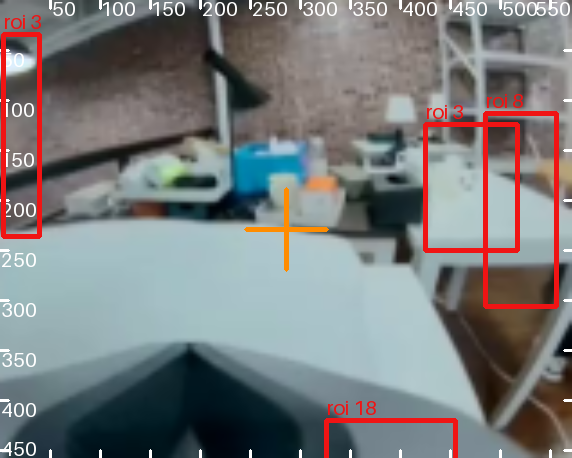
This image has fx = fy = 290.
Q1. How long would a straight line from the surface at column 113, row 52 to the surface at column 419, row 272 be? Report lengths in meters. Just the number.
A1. 3.65

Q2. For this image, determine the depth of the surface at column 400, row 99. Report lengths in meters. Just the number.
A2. 1.95

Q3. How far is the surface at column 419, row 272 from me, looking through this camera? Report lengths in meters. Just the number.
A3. 0.71

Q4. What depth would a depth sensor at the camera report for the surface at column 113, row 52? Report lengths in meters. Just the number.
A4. 2.56

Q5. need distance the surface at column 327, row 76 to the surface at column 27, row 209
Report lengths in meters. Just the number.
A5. 5.03

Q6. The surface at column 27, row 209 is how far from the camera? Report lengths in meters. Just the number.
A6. 3.56

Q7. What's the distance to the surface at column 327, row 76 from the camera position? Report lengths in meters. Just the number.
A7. 2.57

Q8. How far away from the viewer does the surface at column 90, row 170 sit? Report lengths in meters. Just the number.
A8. 3.15

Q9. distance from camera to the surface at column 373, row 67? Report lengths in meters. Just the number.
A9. 2.50

